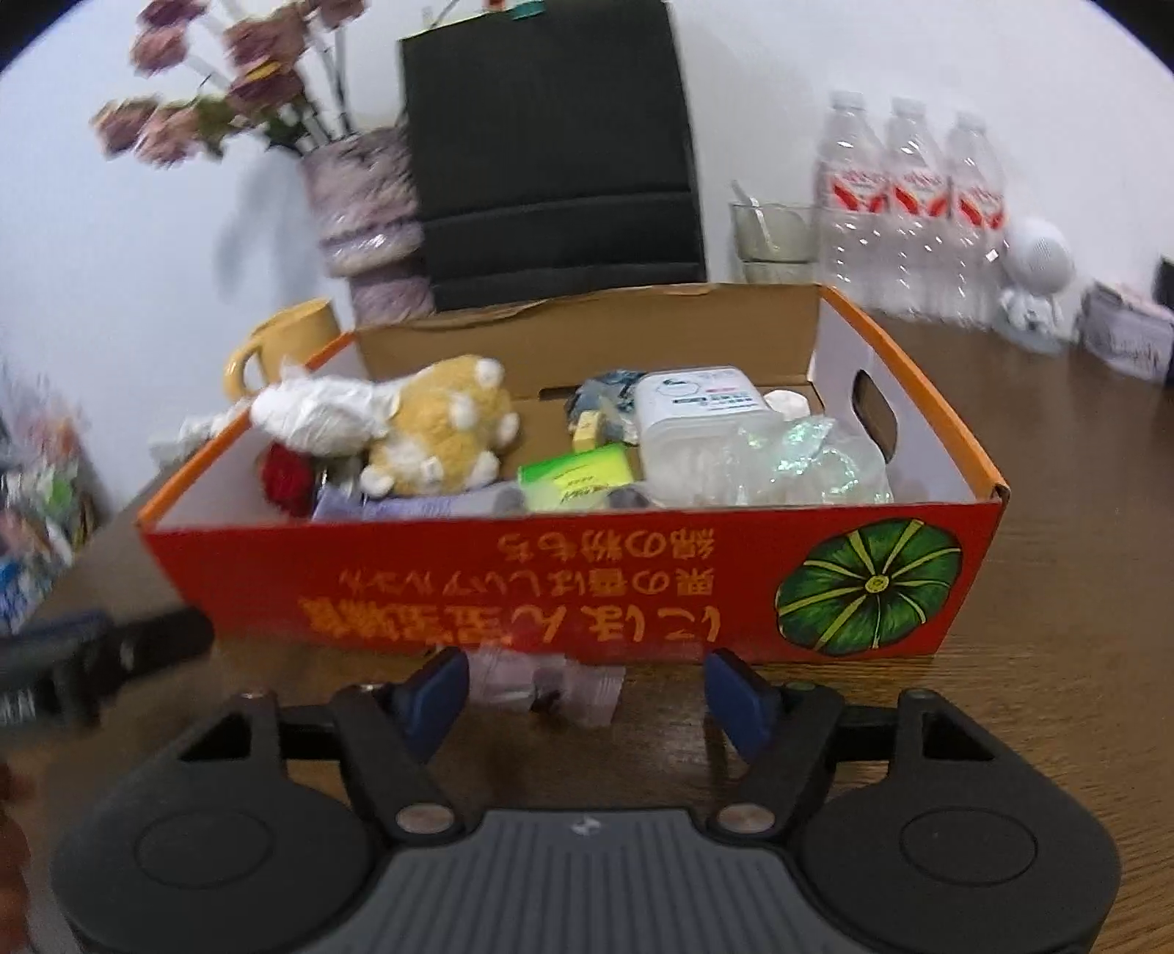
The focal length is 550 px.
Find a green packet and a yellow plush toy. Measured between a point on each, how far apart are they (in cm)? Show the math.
Green packet: pixel (577, 481), depth ≈ 23.4 cm
Yellow plush toy: pixel (454, 415), depth ≈ 24.4 cm
Offset across the image ≈ 6.5 cm
Depth offset = 24.4 − 23.4 = 1.0 cm
Distance = √(offset across the image² + depth offset²) = √(6.5² + 1.0²) = 6.6 cm
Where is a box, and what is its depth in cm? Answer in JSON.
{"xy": [797, 581], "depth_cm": 15.1}
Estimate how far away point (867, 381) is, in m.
0.242
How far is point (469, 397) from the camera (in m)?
0.253
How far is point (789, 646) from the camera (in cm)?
17.2
